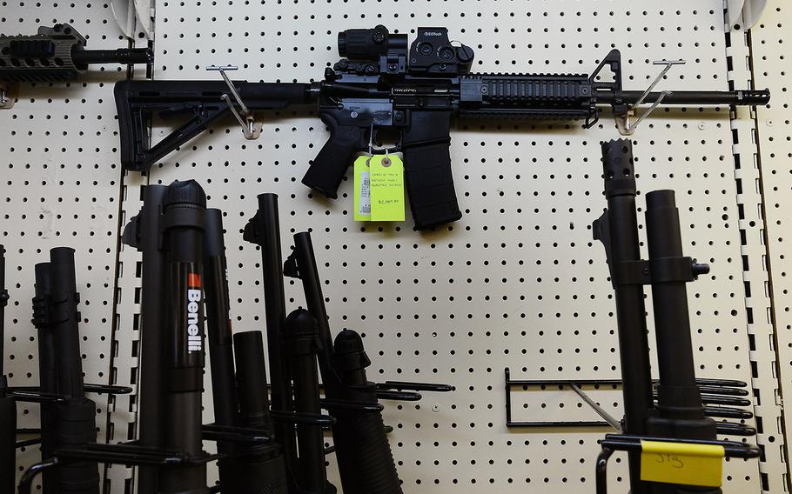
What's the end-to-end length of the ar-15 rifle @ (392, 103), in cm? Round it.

About 93 cm

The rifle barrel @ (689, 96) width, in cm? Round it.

About 2 cm

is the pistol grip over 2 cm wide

Yes

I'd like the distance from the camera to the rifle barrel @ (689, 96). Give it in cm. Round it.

About 103 cm

